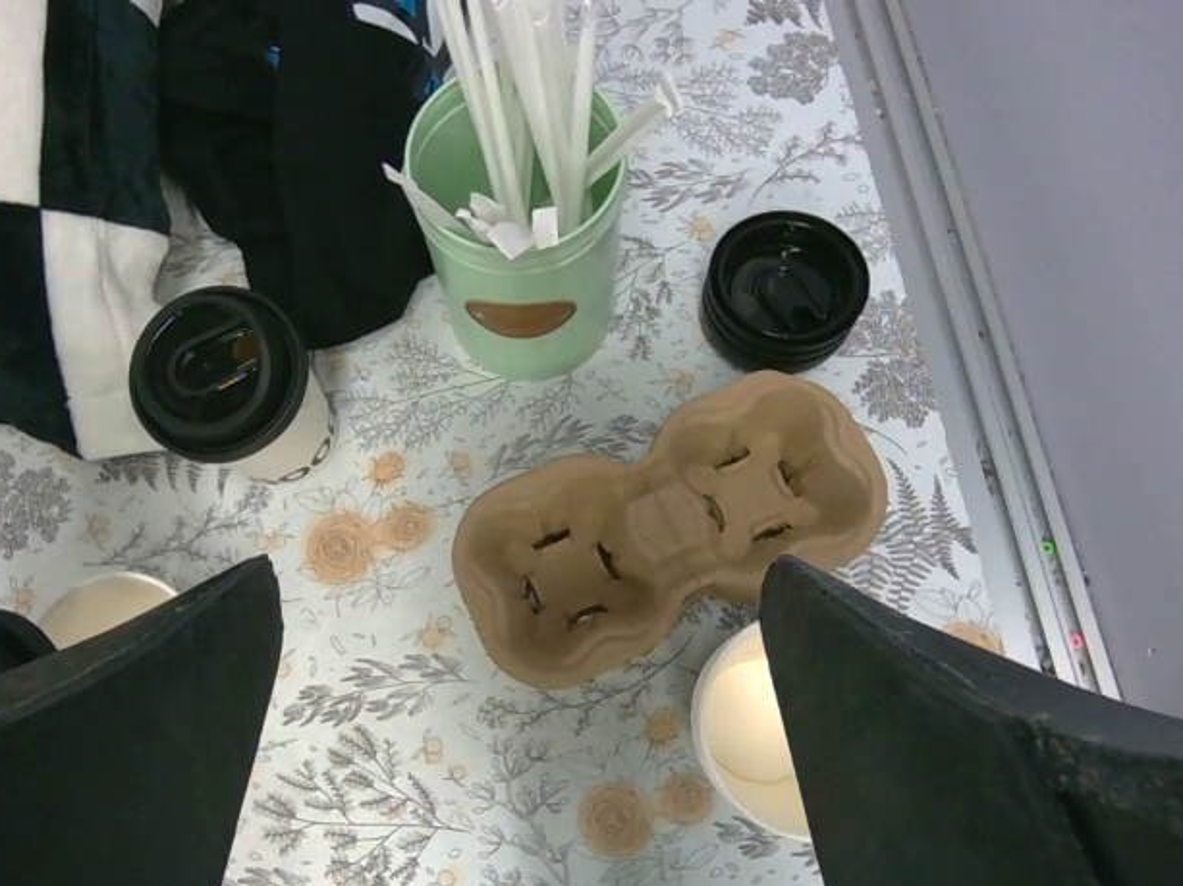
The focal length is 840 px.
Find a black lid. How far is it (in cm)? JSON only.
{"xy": [222, 361], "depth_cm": 40.6}
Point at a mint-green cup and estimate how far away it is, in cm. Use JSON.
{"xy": [529, 304], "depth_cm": 42.4}
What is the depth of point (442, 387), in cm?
52.7
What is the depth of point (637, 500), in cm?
42.0
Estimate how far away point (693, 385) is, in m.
0.518
